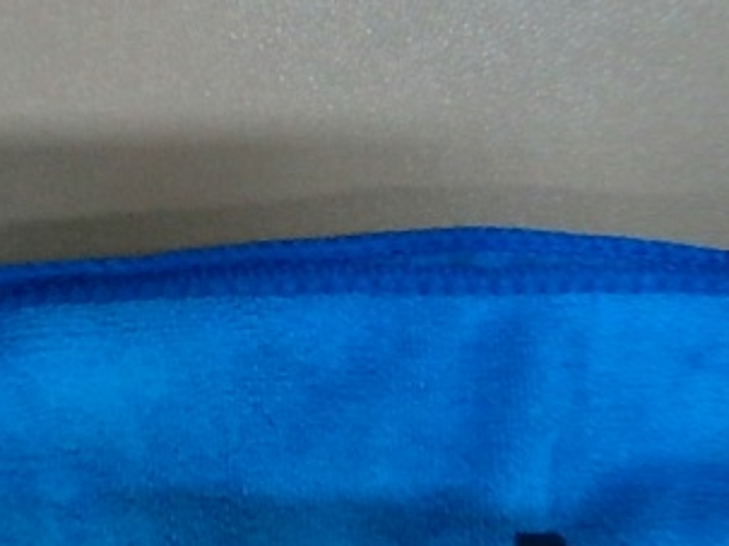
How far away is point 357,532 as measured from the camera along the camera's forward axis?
173 millimetres

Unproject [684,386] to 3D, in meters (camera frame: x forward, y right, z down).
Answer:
(0.170, 0.056, 0.020)

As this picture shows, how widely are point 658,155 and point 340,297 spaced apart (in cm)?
6.2

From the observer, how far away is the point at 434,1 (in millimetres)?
160

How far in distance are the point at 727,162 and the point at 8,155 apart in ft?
0.419

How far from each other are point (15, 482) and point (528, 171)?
0.108 meters

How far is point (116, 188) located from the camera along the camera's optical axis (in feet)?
0.533

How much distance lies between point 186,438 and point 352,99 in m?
0.068

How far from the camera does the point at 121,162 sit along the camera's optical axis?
162 millimetres

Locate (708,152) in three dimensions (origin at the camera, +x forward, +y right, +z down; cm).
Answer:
(16.8, 6.1, -2.2)

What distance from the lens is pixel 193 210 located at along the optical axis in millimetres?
164

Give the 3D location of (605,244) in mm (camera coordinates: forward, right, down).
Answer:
(168, 42, -5)

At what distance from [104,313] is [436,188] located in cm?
6.3

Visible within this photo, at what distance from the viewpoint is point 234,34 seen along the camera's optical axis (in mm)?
158

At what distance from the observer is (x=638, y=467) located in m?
0.172

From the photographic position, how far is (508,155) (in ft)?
0.544

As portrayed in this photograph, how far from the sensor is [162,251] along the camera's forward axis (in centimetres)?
16.6
